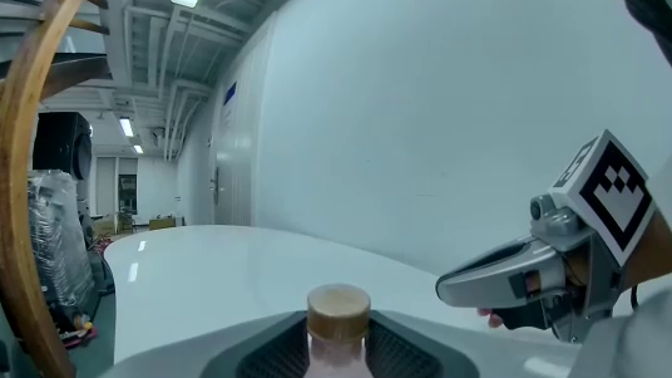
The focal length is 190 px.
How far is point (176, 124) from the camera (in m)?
2.46
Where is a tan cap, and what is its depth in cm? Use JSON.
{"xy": [337, 315], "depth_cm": 8.2}
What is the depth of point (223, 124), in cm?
140.6
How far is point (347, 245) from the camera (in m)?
0.56
